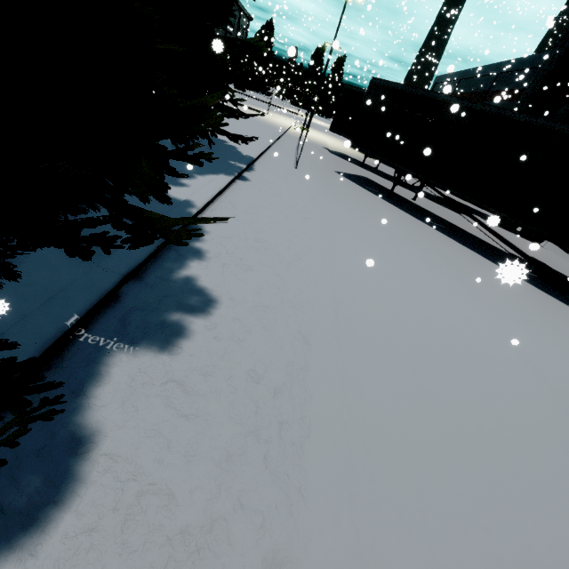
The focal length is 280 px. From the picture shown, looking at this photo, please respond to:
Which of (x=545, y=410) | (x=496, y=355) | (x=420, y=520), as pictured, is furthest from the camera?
(x=496, y=355)

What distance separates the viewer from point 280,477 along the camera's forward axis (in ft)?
7.57

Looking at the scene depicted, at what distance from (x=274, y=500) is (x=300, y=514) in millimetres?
233

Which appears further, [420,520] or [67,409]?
[420,520]

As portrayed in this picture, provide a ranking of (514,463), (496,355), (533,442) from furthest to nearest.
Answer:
(496,355) → (533,442) → (514,463)

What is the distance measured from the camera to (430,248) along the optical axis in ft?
29.3

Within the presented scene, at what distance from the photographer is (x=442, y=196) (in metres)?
18.8

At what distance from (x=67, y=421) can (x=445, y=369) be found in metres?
4.53

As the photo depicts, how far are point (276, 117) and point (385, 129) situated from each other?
723 inches

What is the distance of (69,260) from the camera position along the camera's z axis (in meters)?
3.29

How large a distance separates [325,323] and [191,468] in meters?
2.61

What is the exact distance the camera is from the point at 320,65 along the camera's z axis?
6731 cm

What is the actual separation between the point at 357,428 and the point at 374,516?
746mm

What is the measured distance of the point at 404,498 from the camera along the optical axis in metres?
2.54

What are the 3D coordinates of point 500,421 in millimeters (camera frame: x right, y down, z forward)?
(2801, 1778, 3682)

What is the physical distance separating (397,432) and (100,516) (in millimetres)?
2713

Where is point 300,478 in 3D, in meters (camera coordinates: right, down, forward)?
(0.14, 1.63, 2.39)

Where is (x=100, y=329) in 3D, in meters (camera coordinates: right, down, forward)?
(-1.85, 0.45, 2.86)

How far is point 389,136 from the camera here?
12.3 metres

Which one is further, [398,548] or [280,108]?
[280,108]

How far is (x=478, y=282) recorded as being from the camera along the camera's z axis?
24.6ft

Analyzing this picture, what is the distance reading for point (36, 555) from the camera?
1.57 meters

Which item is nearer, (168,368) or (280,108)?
(168,368)
